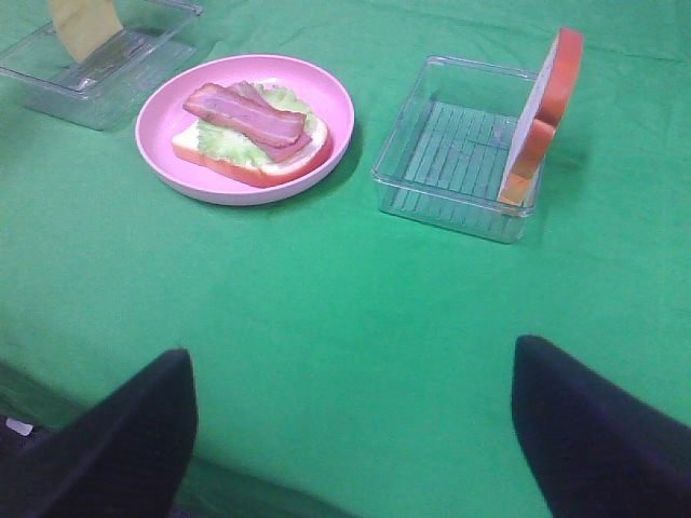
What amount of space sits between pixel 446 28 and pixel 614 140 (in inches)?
10.07

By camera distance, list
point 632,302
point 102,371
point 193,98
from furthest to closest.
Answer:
point 193,98, point 632,302, point 102,371

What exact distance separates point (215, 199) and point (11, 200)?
0.186 metres

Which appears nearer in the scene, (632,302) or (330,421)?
(330,421)

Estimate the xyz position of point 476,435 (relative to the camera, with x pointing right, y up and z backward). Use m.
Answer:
(0.085, -0.126, -0.350)

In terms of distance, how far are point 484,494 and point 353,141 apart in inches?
13.16

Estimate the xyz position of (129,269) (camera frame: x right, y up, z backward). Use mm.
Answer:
(-174, -23, -437)

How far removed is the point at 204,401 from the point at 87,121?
0.337m

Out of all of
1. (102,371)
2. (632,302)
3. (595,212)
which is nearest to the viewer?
(102,371)

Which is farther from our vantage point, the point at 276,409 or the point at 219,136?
the point at 219,136

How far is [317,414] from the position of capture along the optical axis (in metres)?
0.360

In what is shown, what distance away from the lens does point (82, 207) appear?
0.479 meters

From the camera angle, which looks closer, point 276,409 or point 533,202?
point 276,409

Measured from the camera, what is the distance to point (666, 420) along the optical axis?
83 millimetres

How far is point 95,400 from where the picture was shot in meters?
0.372

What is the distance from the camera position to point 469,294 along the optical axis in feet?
1.375

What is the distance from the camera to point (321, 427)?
1.163 feet

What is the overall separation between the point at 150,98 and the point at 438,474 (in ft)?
1.377

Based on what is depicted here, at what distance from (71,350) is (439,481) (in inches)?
10.64

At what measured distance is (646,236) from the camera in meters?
0.456

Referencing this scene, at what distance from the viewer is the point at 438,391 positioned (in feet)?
1.211

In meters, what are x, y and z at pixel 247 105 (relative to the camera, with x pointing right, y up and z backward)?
(-0.089, 0.123, -0.493)

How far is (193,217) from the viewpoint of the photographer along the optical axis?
47.1cm
